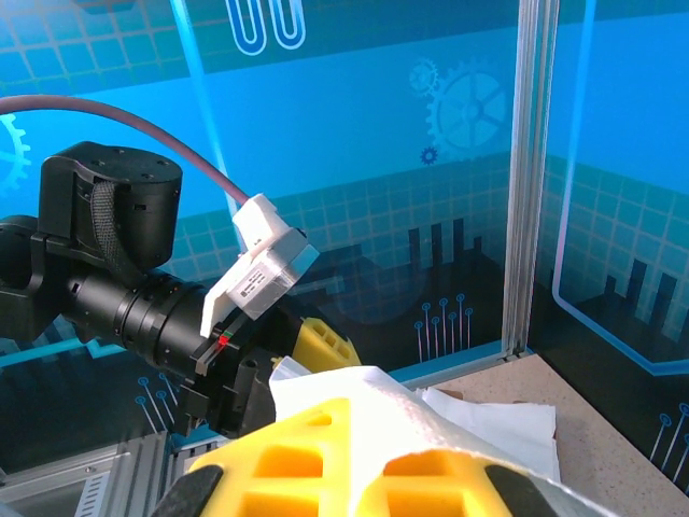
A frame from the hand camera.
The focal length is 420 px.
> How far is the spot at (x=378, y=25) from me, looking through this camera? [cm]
It's 59.2 cm away.
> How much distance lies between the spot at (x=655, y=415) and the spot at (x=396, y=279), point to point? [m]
Close to 0.441 m.
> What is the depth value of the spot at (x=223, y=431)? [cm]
Looks like 25.5 cm.
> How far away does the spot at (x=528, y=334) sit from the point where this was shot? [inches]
The depth is 34.6 in.
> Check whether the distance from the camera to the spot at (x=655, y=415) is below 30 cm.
no
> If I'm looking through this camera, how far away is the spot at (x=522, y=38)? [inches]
About 25.1 in.
